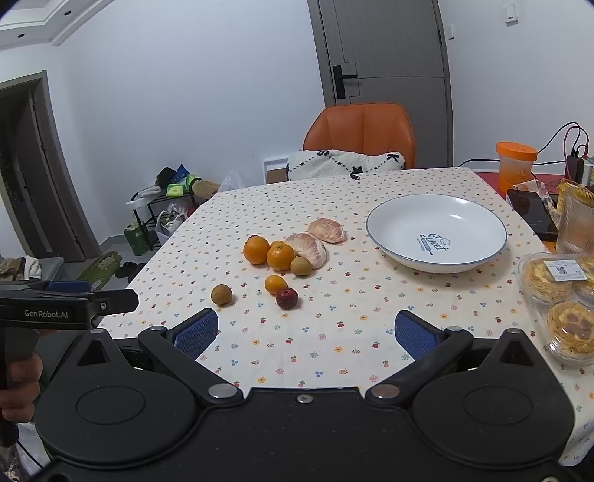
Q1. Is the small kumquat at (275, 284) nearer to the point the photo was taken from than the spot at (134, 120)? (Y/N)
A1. Y

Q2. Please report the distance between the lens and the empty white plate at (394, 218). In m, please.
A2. 0.426 meters

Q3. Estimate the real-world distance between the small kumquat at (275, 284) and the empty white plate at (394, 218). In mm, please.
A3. 217 millimeters

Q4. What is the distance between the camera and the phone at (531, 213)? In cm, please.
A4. 37.7 centimeters

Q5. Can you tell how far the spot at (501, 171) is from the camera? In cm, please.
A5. 49.2 centimeters

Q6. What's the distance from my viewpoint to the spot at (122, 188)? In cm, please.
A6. 212.1 centimeters

